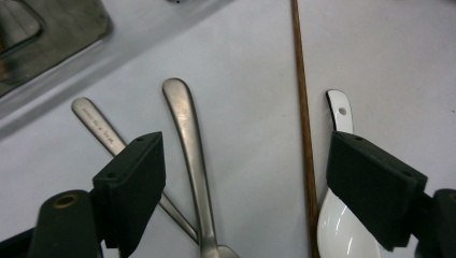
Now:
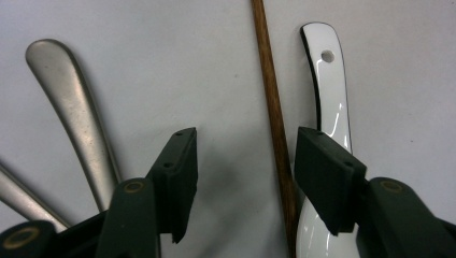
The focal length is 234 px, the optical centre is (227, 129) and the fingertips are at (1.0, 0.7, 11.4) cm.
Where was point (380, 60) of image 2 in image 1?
[374, 118]
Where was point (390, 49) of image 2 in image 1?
[381, 112]
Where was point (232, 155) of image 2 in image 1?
[276, 166]
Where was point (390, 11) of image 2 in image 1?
[381, 88]
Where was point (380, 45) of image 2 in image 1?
[374, 108]
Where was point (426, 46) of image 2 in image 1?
[402, 113]
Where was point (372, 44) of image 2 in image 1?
[369, 107]
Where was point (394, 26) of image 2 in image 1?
[383, 98]
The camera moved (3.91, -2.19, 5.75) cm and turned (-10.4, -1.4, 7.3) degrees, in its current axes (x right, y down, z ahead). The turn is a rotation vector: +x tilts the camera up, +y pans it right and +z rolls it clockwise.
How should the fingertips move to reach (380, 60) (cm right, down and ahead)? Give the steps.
In image 1: (374, 118)
Lens distortion: small
Without the rotation = (374, 118) rotated by (10.4, 1.4, -7.3) degrees = (382, 54)
Shift in y = 54 - 60 = -6 px, too small to triangulate
Depth ≈ 11.9 cm
Right of the camera = (x - centre x) × depth / focal length = (380 - 227) × 11.9 / 234 = 7.8 cm
Down from the camera = (y - centre y) × depth / focal length = (60 - 129) × 11.9 / 234 = -3.5 cm
Offset = (right, down, depth) - fingertips = (7.8, -3.5, 11.9) - (1.0, 0.7, 11.4) = (6.8, -4.2, 0.5) cm
If I closed now, would that point be between the fingertips? no
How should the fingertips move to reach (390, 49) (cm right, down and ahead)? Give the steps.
In image 1: (381, 112)
Lens distortion: small
Without the rotation = (381, 112) rotated by (10.4, 1.4, -7.3) degrees = (389, 46)
Shift in y = 46 - 49 = -3 px, too small to triangulate
Depth ≈ 12.0 cm
Right of the camera = (x - centre x) × depth / focal length = (390 - 227) × 12.0 / 234 = 8.4 cm
Down from the camera = (y - centre y) × depth / focal length = (49 - 129) × 12.0 / 234 = -4.1 cm
Offset = (right, down, depth) - fingertips = (8.4, -4.1, 12.0) - (1.0, 0.7, 11.4) = (7.4, -4.8, 0.6) cm
If I closed now, would that point be between the fingertips? no
